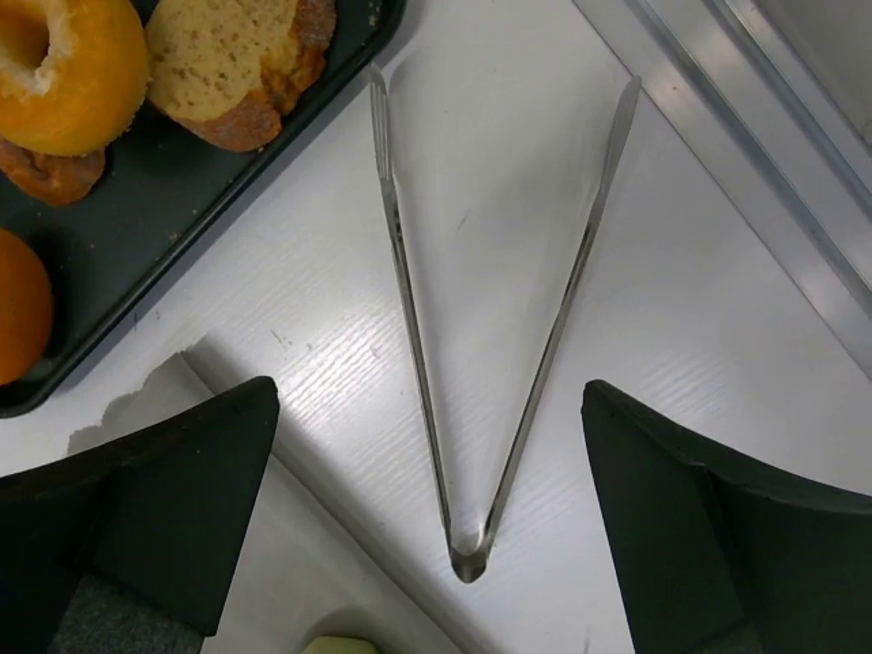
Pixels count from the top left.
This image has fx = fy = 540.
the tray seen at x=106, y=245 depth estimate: 301 mm
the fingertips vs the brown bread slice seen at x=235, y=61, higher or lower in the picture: lower
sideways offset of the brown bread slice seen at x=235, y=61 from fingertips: left by 99 mm
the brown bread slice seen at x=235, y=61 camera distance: 258 mm
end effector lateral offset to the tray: left by 189 mm
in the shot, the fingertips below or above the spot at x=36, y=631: above
